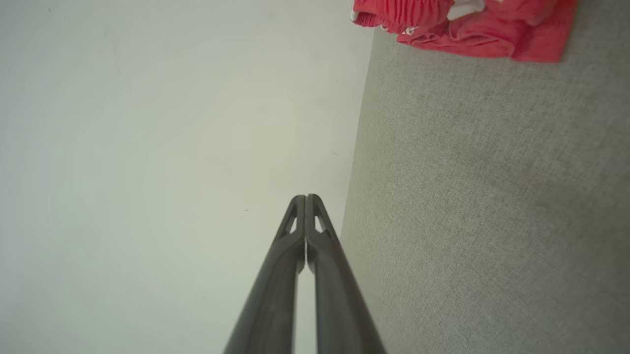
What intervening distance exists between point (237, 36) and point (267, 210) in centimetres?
43.4

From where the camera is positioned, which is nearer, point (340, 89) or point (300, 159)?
point (340, 89)

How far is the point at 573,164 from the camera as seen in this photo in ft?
0.376

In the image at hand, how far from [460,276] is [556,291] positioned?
6.6 cm

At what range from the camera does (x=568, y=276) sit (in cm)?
11.6

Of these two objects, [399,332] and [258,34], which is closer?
[399,332]

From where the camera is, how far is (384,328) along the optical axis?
0.303 metres

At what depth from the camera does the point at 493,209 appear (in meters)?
0.158

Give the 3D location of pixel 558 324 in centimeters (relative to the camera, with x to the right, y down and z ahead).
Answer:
(13.0, 6.9, 11.9)

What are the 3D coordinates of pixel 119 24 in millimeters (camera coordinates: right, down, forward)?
(-408, -356, 480)

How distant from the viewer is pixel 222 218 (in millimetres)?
705

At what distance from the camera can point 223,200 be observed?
681mm

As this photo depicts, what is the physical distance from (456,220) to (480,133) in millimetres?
68

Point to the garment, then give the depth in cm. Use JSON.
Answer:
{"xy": [462, 25], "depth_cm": 14.7}

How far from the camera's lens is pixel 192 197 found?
2.196 feet

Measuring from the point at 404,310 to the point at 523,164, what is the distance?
0.621 feet

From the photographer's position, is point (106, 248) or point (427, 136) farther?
point (106, 248)

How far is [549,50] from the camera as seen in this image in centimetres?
10.5
